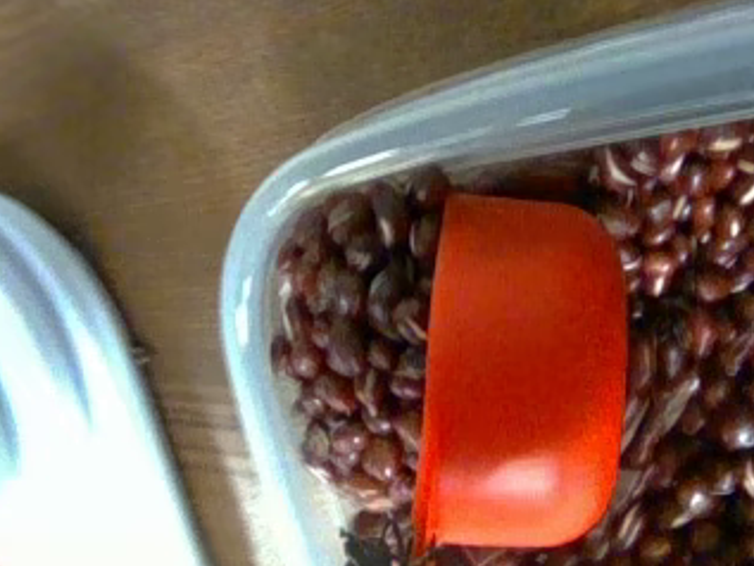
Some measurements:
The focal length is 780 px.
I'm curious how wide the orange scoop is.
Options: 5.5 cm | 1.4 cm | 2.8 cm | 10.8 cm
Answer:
2.8 cm
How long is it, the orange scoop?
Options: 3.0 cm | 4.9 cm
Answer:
4.9 cm
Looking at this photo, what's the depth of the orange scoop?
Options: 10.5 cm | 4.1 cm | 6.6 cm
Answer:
10.5 cm
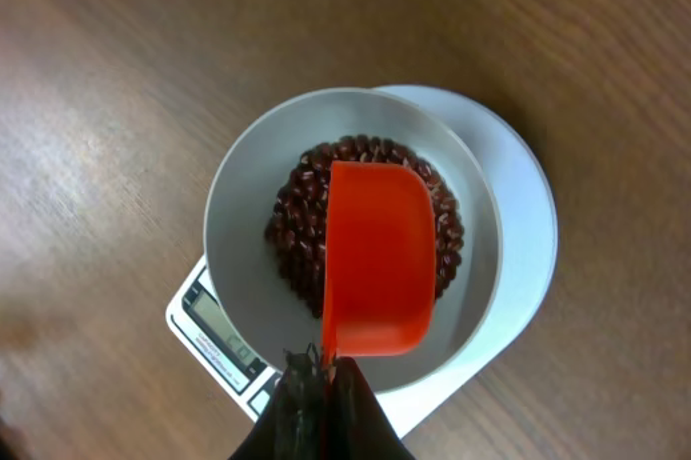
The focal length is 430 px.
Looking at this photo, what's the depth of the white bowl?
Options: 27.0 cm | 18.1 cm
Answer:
18.1 cm
